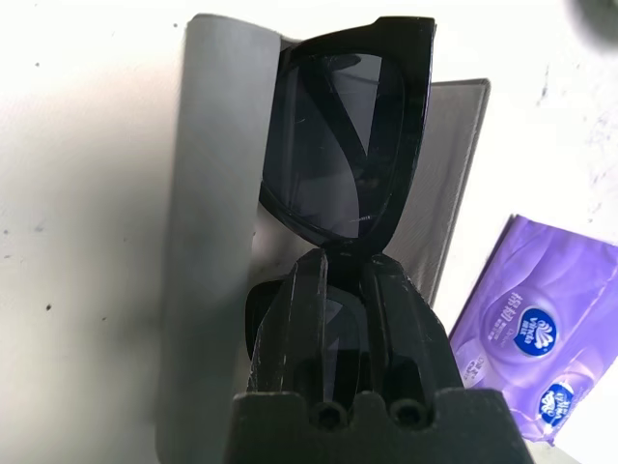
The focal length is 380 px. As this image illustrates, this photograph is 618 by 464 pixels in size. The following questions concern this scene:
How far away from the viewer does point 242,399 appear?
0.205 ft

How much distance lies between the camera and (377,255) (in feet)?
0.38

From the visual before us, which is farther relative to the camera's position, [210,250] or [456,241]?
[456,241]

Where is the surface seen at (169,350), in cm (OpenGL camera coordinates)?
(-4.6, -4.0, -12.8)

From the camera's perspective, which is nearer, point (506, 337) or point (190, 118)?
point (190, 118)

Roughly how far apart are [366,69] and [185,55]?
2.16 inches

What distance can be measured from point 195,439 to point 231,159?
9.6cm

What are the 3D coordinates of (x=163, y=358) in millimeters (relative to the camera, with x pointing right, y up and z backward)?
(-50, -44, -133)

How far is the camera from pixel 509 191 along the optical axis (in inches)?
9.17

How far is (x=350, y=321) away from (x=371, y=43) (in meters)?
0.08

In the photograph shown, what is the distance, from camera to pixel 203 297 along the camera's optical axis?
0.12 metres

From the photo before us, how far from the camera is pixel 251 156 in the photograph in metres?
0.11

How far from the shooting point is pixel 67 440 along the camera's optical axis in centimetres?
13.3

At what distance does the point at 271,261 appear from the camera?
0.16 metres

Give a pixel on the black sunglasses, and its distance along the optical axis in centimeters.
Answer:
(345, 164), 11.8 centimeters

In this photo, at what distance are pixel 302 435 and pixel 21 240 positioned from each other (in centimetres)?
9.9

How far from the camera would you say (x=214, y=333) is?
0.12m
